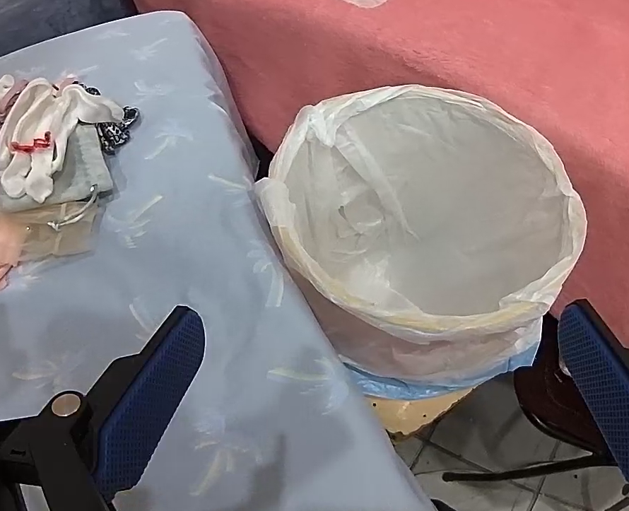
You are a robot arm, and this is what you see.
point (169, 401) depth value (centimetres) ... 9.7
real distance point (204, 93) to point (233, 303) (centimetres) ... 23.2
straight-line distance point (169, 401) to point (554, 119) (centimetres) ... 37.9
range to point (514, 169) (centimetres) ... 37.2
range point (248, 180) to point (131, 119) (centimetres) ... 13.5
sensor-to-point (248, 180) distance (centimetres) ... 33.6
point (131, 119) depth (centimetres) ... 36.0
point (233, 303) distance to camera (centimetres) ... 27.3
